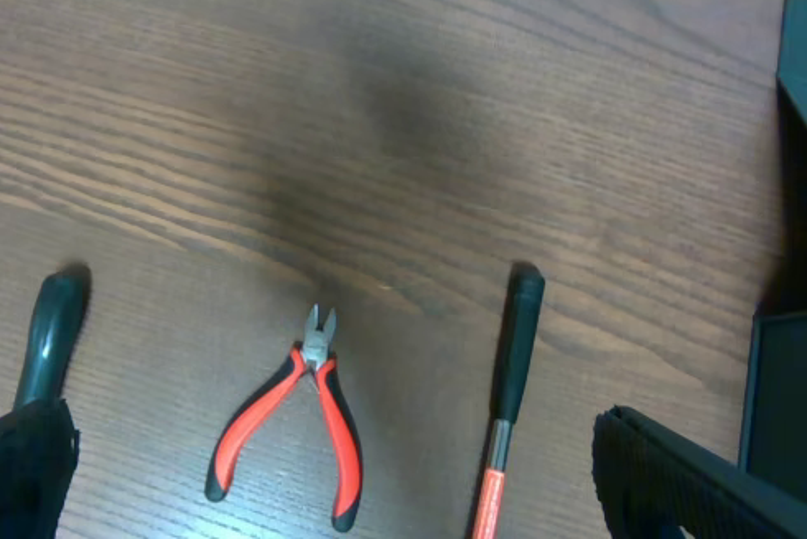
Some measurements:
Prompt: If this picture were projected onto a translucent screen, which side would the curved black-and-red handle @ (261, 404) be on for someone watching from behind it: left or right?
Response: Right

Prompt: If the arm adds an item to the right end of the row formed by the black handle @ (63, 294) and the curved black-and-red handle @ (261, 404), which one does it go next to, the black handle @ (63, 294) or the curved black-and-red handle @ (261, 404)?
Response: The curved black-and-red handle

